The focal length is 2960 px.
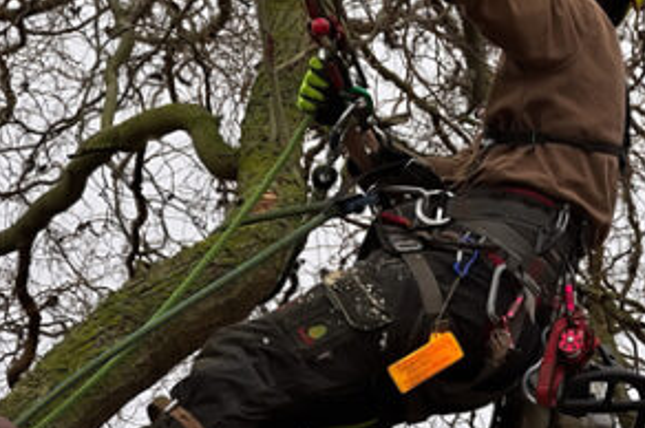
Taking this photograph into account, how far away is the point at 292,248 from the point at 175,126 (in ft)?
4.66

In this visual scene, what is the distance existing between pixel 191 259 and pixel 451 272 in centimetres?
149

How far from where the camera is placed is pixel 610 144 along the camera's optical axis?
21.8 ft

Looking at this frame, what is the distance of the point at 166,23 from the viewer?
10001mm

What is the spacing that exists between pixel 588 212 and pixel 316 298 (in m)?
0.87

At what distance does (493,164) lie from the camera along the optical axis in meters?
6.61

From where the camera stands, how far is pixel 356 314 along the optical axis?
5.96 meters

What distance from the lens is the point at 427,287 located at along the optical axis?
238 inches

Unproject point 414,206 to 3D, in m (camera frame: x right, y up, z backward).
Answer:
(0.20, 0.02, -6.47)

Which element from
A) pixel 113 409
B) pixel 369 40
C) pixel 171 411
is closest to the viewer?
pixel 171 411

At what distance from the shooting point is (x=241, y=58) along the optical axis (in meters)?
9.57

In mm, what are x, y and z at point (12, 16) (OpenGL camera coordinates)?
(-1079, 687, -10308)

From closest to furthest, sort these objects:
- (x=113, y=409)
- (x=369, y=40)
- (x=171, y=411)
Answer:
(x=171, y=411)
(x=113, y=409)
(x=369, y=40)

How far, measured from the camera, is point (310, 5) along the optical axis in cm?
632

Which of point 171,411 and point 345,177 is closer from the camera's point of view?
point 171,411

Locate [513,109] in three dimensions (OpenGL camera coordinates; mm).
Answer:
(424, 233, -6556)

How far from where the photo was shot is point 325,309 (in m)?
6.00

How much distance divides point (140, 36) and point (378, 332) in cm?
348

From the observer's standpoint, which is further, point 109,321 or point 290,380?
point 109,321

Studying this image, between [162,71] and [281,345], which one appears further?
[162,71]

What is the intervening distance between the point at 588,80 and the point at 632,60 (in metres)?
3.57

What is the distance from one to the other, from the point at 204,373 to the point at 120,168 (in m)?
3.94

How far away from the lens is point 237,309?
774 centimetres
